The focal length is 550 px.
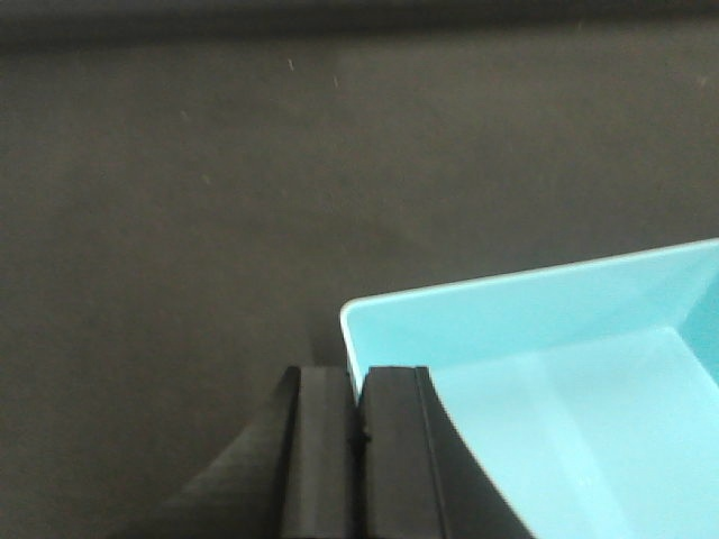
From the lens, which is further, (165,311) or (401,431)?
(165,311)

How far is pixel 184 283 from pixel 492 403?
0.907 ft

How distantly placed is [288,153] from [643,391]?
40.9 cm

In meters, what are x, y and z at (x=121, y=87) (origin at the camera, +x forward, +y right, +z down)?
(0.694, -0.279, -0.197)

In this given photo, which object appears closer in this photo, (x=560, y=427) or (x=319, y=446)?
(x=319, y=446)

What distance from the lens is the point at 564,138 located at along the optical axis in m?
0.644

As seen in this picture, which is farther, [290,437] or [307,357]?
[307,357]

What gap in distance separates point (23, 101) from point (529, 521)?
2.262 feet

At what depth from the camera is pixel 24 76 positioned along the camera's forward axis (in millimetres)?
702

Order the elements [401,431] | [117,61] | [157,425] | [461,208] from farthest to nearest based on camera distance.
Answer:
[117,61] → [461,208] → [157,425] → [401,431]

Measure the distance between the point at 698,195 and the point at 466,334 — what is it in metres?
0.345

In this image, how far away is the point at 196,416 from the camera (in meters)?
0.408

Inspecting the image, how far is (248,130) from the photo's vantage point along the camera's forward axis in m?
0.643

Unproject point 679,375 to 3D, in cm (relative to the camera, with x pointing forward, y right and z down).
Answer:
(43.8, 26.0, 10.2)

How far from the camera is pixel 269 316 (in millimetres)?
471

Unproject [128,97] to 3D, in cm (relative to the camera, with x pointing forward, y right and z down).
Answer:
(68.1, -26.6, -18.1)

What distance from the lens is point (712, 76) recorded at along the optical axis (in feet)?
2.393

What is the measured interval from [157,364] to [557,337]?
0.316m

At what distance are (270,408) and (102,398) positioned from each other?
1.219 ft

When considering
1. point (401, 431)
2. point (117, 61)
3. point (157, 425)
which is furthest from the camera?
point (117, 61)

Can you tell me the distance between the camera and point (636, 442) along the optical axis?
15.88 inches

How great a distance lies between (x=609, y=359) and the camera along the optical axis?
44.7cm

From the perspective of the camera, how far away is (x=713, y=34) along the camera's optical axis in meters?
0.796
